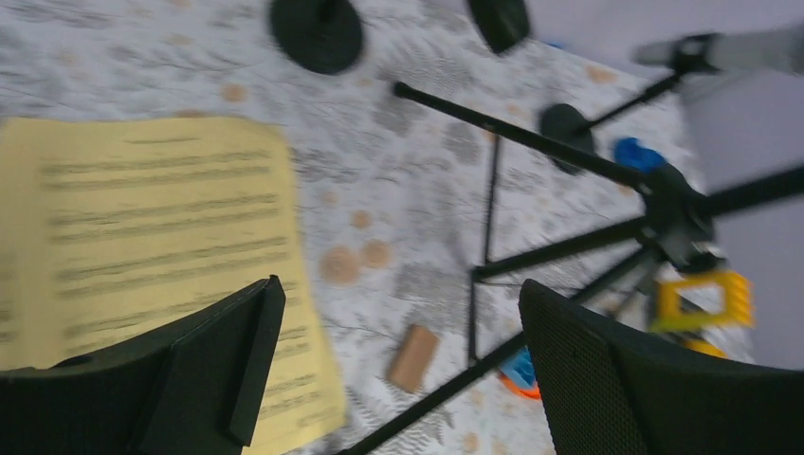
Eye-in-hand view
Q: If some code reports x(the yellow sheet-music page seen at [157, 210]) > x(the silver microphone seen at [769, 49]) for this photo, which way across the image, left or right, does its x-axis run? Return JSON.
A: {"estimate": "left"}
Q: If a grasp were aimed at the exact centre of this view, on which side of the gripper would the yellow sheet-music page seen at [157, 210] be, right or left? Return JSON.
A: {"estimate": "left"}
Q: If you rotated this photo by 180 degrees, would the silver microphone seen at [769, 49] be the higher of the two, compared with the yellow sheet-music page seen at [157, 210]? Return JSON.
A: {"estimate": "no"}
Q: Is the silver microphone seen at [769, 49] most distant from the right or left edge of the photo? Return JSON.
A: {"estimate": "left"}
